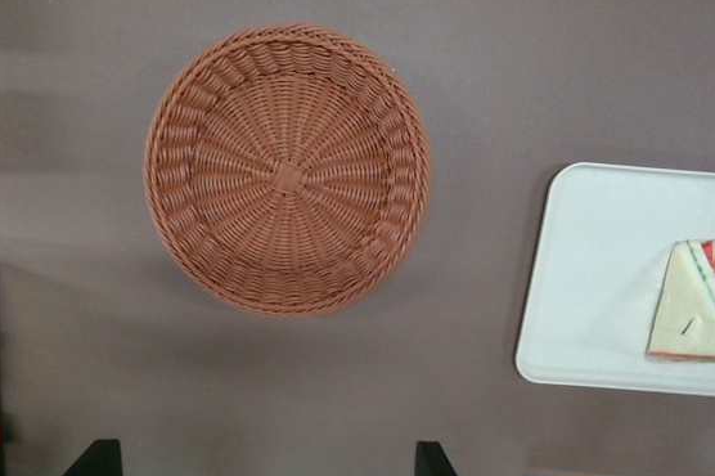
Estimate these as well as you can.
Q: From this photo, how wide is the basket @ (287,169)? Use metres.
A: 0.287 metres
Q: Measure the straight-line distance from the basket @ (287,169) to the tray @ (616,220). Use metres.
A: 0.379 metres
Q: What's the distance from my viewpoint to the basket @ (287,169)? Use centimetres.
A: 54.6 centimetres
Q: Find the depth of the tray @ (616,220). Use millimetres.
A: 566 millimetres
